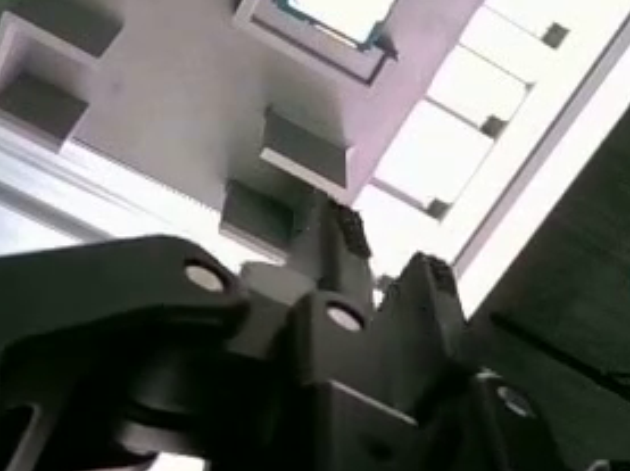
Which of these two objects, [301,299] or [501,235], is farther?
[501,235]

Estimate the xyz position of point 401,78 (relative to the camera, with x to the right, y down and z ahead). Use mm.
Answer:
(32, -57, 339)

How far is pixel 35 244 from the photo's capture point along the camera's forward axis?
379 mm

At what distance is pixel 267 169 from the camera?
35.5cm

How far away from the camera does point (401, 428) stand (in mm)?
98

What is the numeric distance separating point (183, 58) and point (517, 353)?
1135 millimetres

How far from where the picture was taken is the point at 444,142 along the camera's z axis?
35.7cm

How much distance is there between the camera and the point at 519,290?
1340mm

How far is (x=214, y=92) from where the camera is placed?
0.342 meters

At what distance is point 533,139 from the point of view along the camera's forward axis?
1.169ft

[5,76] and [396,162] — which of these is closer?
[5,76]

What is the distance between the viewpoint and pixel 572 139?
1.165ft

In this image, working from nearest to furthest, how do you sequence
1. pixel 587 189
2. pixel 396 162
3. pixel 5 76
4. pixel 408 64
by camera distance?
pixel 5 76 → pixel 408 64 → pixel 396 162 → pixel 587 189

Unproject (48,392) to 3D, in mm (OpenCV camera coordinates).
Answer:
(-29, 17, 97)

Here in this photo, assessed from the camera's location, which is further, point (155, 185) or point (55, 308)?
point (155, 185)

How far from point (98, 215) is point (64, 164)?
0.080 feet

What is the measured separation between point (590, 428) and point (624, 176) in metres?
0.442

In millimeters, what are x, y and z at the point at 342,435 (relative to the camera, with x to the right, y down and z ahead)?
(3, 21, 91)

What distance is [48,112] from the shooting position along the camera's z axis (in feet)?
1.058

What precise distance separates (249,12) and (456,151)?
9.8cm

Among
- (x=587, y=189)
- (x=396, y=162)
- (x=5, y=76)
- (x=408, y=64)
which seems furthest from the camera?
(x=587, y=189)

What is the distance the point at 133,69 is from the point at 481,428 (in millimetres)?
255
